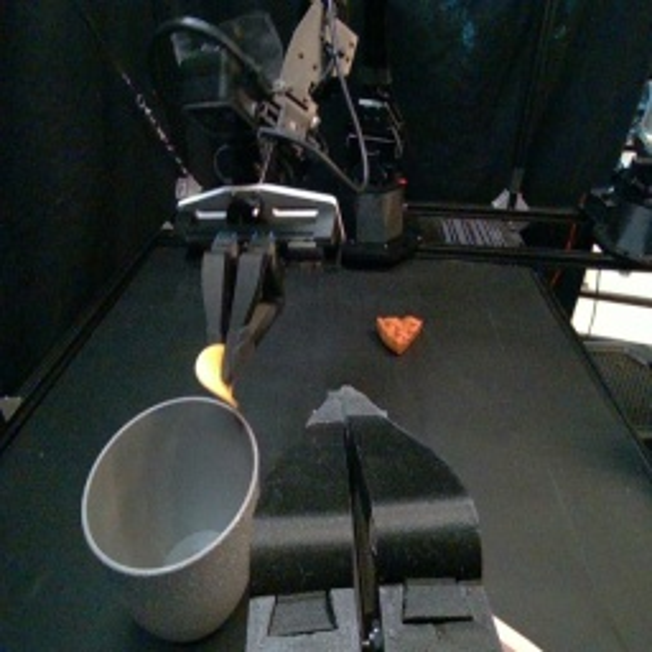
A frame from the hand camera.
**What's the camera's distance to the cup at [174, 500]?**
0.361 m

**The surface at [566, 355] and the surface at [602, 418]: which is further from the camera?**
the surface at [566, 355]

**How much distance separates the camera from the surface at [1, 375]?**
0.543 m

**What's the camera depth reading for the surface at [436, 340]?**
0.612 m

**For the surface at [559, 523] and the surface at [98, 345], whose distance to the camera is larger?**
the surface at [98, 345]

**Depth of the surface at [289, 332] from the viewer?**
0.632 m

